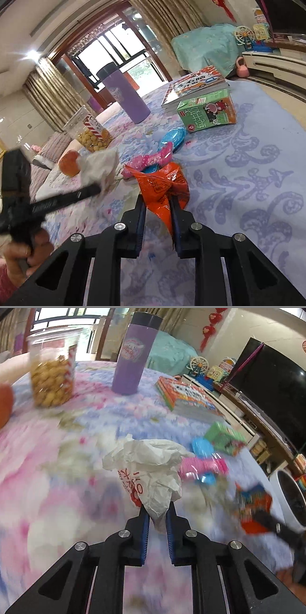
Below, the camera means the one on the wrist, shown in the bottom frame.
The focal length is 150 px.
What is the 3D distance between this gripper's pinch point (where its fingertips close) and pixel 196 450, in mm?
113

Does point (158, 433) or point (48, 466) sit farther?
point (158, 433)

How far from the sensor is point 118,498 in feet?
0.429

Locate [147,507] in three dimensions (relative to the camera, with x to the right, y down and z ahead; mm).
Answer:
(-4, 32, 97)

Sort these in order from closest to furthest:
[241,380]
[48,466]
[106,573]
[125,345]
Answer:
[106,573] → [48,466] → [125,345] → [241,380]

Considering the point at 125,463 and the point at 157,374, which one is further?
the point at 157,374

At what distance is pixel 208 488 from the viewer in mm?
175

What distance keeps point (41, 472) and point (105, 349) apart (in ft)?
8.081

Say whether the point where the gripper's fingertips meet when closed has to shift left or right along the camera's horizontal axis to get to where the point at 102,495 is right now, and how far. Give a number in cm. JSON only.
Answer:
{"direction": "left", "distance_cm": 5.0}

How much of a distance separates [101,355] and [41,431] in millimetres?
2412

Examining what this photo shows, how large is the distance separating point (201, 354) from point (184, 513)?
2.080m

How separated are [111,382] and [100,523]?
1.025ft

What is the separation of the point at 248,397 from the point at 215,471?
1.445 meters

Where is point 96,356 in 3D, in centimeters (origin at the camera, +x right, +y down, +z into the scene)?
(-90.1, -166.8, 175.0)

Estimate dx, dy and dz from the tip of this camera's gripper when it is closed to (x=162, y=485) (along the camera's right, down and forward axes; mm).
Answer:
(3, -26, -32)

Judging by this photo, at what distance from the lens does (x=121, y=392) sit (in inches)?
10.34

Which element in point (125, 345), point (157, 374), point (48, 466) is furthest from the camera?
point (157, 374)

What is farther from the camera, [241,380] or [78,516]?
[241,380]

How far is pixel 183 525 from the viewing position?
0.275 feet

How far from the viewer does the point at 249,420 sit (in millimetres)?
1112

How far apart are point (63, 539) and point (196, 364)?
188.0cm

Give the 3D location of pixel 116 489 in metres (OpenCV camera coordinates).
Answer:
(-0.036, 0.027, 0.136)

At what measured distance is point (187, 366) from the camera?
145.1 cm

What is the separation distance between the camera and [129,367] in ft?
0.735

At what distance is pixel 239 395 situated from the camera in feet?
3.725

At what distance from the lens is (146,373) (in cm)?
42.6

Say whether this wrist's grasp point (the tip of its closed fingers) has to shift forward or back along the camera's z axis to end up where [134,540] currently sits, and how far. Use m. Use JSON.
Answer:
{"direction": "back", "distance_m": 0.056}
